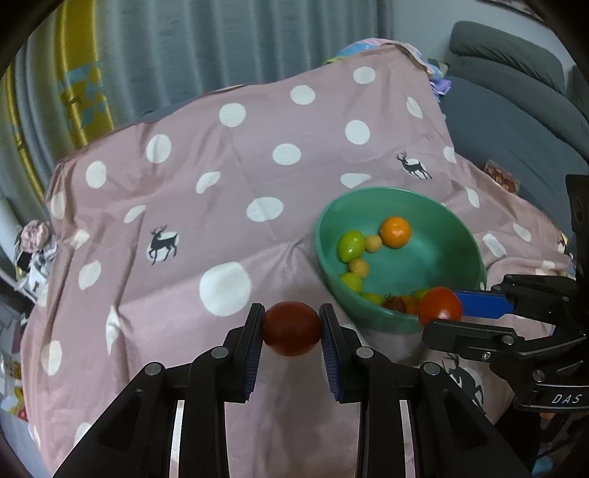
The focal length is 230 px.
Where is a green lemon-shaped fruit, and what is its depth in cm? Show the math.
Location: (350, 246)
Edge pixels: (344, 234), (356, 257)
Size in pixels = √((356 − 344)² + (257 − 234)²) = 26 px
Physical size ≈ 3.6 cm
Distance from the camera = focal length × physical size ÷ size in pixels = 230 × 3.6 ÷ 26 = 31.8 cm
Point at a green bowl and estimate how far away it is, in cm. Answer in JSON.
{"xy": [440, 254], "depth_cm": 28.1}
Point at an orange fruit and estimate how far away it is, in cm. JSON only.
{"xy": [395, 229], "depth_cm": 29.4}
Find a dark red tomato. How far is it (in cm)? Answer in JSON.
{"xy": [291, 331], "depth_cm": 9.9}
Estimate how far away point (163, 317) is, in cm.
25.2
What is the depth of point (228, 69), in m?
0.706
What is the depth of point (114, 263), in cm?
32.9
